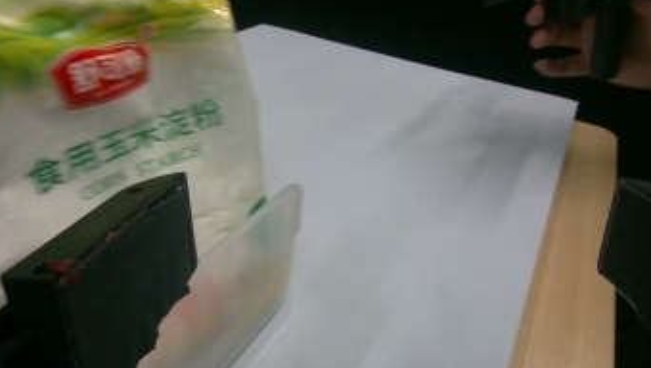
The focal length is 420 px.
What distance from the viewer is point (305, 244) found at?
28.5cm

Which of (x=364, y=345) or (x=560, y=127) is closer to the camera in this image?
(x=364, y=345)

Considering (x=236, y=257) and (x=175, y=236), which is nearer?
(x=175, y=236)

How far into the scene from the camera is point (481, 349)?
8.73 inches

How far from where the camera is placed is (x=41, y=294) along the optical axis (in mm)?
56

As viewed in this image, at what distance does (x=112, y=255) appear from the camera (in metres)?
0.06

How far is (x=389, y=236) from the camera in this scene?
0.29m

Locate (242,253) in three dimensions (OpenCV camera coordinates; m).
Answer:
(-0.033, 0.028, 0.169)

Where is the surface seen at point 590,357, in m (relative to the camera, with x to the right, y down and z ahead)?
(0.160, 0.105, 0.240)

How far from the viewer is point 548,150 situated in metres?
0.41

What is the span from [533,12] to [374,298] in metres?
0.29

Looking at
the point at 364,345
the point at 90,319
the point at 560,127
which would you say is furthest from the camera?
the point at 560,127

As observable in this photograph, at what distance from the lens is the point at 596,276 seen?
29.3 cm

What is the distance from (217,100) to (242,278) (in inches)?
2.95

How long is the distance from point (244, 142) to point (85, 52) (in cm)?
6.5

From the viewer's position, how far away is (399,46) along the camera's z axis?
2.859 ft

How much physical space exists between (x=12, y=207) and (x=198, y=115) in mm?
68

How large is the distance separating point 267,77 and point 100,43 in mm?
393

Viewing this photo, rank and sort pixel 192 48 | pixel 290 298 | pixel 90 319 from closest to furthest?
pixel 90 319, pixel 192 48, pixel 290 298

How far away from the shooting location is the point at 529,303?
27.3 centimetres

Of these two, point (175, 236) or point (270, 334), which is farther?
point (270, 334)

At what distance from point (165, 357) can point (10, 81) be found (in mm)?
100

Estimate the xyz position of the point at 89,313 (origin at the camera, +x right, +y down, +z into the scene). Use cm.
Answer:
(-3.3, 1.8, 6.0)
